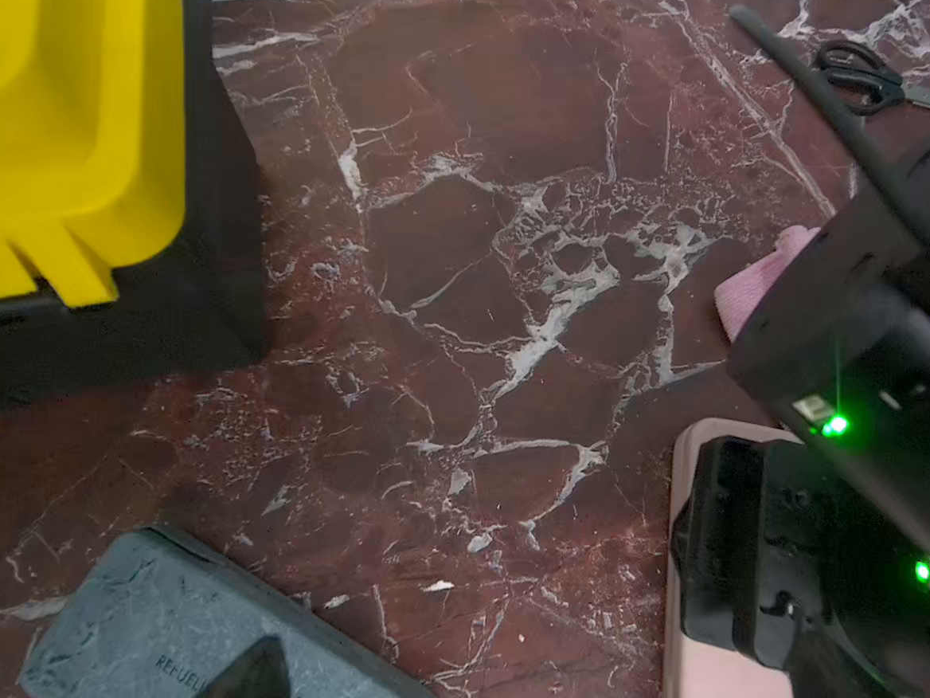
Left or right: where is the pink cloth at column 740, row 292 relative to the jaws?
right
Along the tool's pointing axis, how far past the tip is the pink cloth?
249 millimetres
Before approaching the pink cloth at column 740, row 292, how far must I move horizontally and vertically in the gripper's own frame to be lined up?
right 124 millimetres; down 32 millimetres
